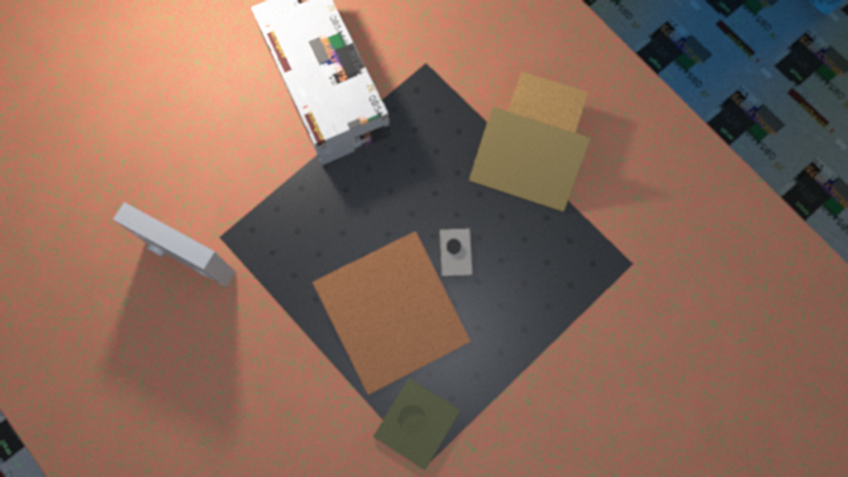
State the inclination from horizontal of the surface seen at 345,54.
0°.

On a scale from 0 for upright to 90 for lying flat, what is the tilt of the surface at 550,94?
90°.

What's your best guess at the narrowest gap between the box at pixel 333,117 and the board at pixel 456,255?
16 centimeters.

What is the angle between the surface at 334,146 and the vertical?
0°.

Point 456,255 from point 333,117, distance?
24 centimeters.

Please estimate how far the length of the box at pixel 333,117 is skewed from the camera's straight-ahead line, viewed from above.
26°.

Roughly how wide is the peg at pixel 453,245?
2 centimeters.

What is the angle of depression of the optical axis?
75°.

